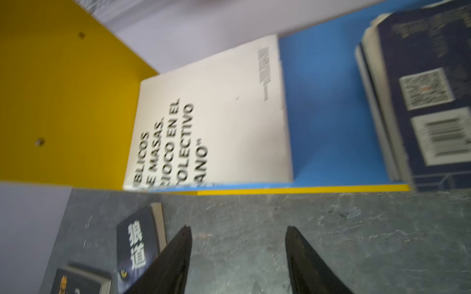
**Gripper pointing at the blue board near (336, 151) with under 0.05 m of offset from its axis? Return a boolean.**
False

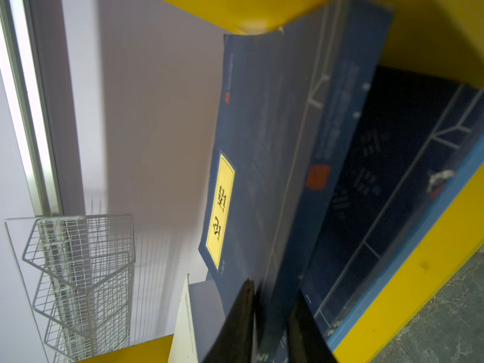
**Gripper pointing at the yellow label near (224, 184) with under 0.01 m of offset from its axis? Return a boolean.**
False

